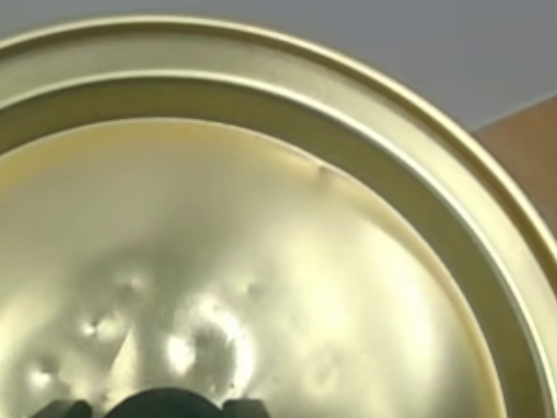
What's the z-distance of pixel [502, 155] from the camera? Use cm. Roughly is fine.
Approximately 50 cm.
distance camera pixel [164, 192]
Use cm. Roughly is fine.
Approximately 16 cm.
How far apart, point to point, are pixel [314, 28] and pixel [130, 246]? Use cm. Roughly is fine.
Approximately 23 cm.
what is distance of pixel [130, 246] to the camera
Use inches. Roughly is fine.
Approximately 6 in.
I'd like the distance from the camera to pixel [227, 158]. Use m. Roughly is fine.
Approximately 0.16 m.
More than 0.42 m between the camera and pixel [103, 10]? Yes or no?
No.
